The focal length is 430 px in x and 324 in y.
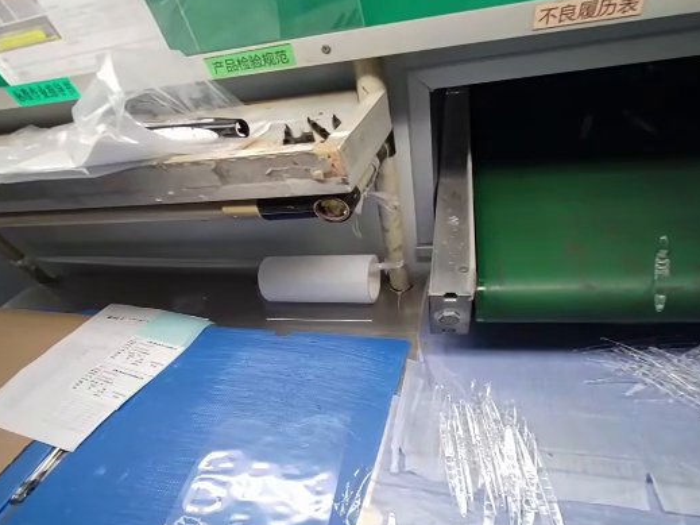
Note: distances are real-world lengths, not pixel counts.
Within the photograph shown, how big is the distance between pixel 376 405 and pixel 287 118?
1.383 ft

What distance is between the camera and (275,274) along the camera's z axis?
0.620 meters

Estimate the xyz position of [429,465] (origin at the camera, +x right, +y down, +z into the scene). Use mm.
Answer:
(78, 257, 365)

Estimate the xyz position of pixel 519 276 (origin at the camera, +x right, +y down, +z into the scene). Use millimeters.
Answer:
(164, 20, 421)

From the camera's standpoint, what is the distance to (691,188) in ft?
1.689

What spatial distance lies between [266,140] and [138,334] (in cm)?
43.0

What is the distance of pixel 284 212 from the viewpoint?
38.5cm

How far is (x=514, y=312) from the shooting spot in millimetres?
407

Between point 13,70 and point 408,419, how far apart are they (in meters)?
0.642

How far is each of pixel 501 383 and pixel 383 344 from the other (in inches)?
6.26

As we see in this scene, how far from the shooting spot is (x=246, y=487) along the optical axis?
1.227 ft

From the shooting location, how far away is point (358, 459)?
388 millimetres

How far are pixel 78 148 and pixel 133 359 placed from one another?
0.397 meters

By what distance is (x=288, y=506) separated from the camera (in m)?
0.351

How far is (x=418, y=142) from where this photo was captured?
0.542 m

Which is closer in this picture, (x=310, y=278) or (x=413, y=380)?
(x=413, y=380)

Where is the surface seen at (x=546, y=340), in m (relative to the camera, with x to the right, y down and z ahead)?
(0.236, 0.122, 0.497)

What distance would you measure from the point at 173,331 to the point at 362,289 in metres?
0.309

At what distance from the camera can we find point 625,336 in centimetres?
48.2
